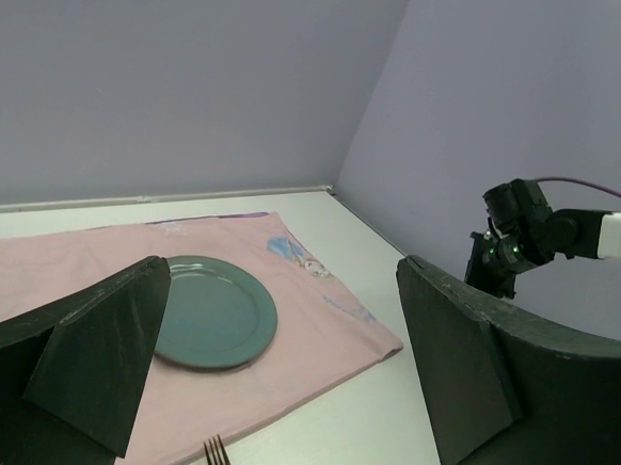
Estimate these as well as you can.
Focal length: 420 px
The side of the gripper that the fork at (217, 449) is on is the left.
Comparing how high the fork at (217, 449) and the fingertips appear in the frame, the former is lower.
